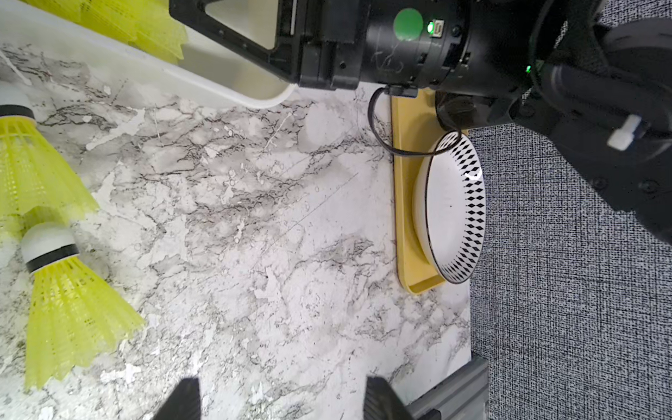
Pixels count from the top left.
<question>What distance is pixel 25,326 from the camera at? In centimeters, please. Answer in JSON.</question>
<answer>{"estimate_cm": 19.0}</answer>
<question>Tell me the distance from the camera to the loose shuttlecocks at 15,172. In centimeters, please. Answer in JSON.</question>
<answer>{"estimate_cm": 16.1}</answer>
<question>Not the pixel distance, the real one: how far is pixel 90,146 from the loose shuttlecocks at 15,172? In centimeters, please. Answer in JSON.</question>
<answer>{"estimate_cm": 5.7}</answer>
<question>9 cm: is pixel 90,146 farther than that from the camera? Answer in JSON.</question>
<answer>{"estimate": true}</answer>
